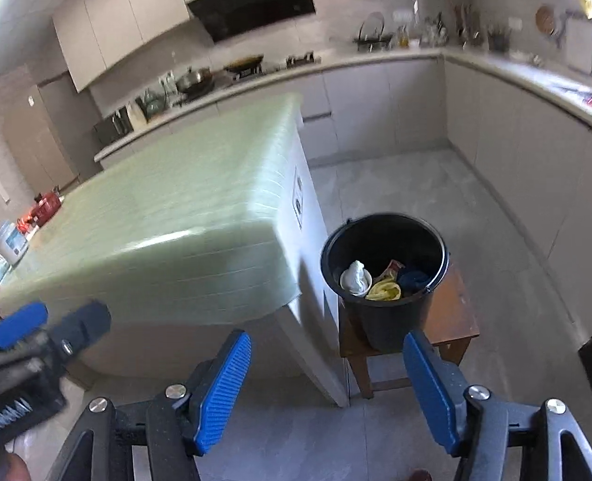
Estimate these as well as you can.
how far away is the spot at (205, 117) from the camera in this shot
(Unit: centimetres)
Somewhere near 191.6 centimetres.
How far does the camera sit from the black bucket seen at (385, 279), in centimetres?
Roughly 61.0 centimetres.
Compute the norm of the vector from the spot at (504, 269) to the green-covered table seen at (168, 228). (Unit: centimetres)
134.6 centimetres or so.
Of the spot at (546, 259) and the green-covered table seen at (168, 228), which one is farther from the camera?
The spot at (546, 259) lies farther out.
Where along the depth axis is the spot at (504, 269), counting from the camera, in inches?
About 42.3 inches from the camera.
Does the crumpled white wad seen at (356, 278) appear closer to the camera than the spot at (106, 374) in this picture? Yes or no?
yes
